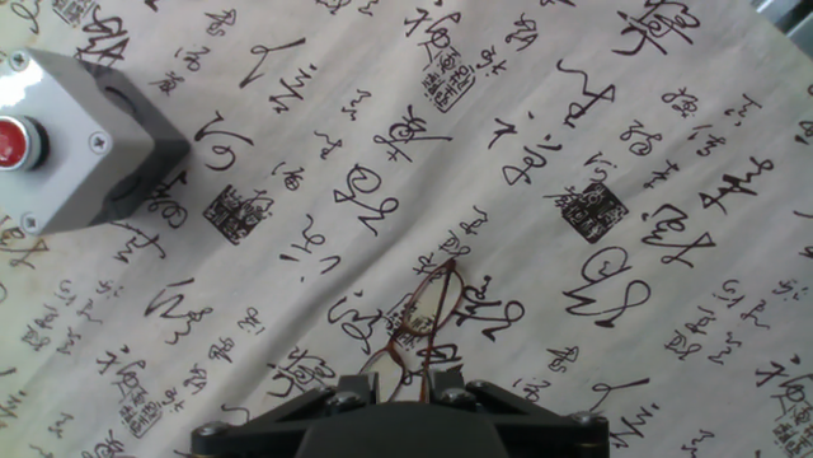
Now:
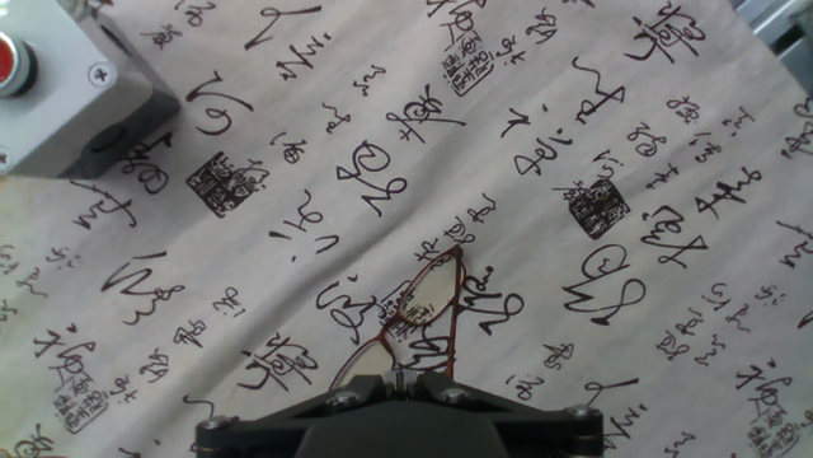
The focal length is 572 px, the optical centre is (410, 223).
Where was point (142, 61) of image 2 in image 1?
[152, 110]
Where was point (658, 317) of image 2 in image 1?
[666, 317]
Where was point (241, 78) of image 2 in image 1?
[240, 115]
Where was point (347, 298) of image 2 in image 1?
[355, 312]
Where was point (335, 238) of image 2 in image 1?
[337, 258]
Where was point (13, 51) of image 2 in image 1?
[24, 133]
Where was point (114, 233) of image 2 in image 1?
[149, 265]
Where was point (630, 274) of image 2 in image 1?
[633, 275]
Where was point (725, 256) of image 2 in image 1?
[736, 252]
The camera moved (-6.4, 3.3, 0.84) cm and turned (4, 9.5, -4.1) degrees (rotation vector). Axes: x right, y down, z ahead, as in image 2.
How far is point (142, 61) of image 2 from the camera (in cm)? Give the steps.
Match in image 1: (152, 110)
Lens distortion: small
Without the rotation = (152, 110) rotated by (-4, -9.5, 4.1) degrees = (40, 119)
Parallax in x = 40 - 142 = -102 px
Pixels from centre = 40 - 410 = -370 px
Depth = (focal length * move right - pixels from centre * move ahead) / parallax = (572 * (-6.4) - (-370) * 0.84) / (-102) = (-3660.8 - (-310.8)) / (-102) = -3350 / (-102) = 32.8 cm
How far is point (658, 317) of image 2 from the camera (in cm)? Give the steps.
Match in image 1: (666, 317)
Lens distortion: small
Without the rotation = (666, 317) rotated by (-4, -9.5, 4.1) degrees = (554, 366)
Parallax in x = 554 - 658 = -104 px
Pixels from centre = 554 - 410 = 144 px
Depth = (focal length * move right - pixels from centre * move ahead) / parallax = (572 * (-6.4) - 144 * 0.84) / (-104) = (-3660.8 - 120.96) / (-104) = -3781.76 / (-104) = 36.4 cm
